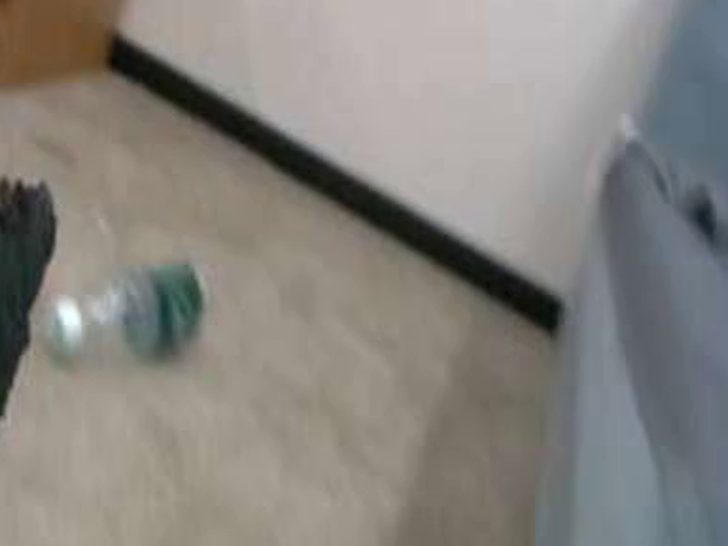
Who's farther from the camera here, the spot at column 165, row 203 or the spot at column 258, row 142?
The spot at column 258, row 142.
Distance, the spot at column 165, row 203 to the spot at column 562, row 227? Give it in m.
Roughly 0.6 m.
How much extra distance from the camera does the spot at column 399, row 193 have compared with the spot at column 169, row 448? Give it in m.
Roughly 0.7 m.
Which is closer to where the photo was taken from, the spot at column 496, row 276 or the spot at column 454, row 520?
The spot at column 454, row 520.
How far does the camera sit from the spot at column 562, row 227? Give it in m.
Roughly 1.5 m.
